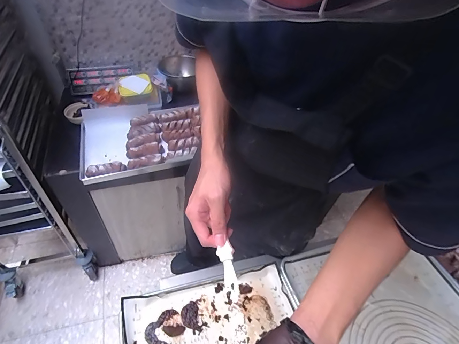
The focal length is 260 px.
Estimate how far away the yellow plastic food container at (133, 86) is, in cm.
109.0
